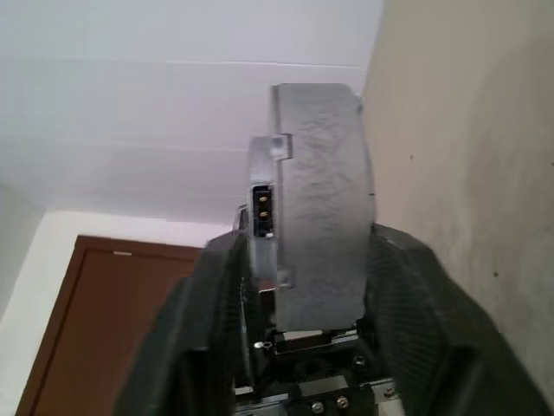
[request] Find the distance between the small connector socket @ (x=261, y=208) and the camera.
A) 17.2 cm
B) 10.3 cm
C) 6.1 cm
D) 28.7 cm
[reply] B
[request] How far is the surface at (x=338, y=190) to the small connector socket @ (x=261, y=208)?
[reply] 2.4 cm
[request] Out of the surface at (x=315, y=361) and the surface at (x=369, y=242), which one is the farther away?
A) the surface at (x=315, y=361)
B) the surface at (x=369, y=242)
[reply] A
[request] The surface at (x=293, y=364) is how far from the camera?
A) 7.4 cm
B) 3.7 cm
C) 1.8 cm
D) 15.0 cm
[reply] D
[request] Tell me how far into the scene the surface at (x=309, y=276) sits, measured from the camera.
A) 9.6 cm
B) 24.2 cm
C) 6.0 cm
D) 15.2 cm
[reply] A
[request] So how far away from us is the surface at (x=289, y=193) in this picture?
A) 16.9 cm
B) 9.2 cm
[reply] B
[request] Checking: how far is the surface at (x=281, y=159) from my camera right now?
A) 14.0 cm
B) 9.5 cm
C) 20.7 cm
D) 30.6 cm
[reply] B
[request] Compute the depth of the surface at (x=338, y=190) in camera coordinates.
A) 34.9 cm
B) 67.6 cm
C) 18.0 cm
D) 9.3 cm
[reply] D
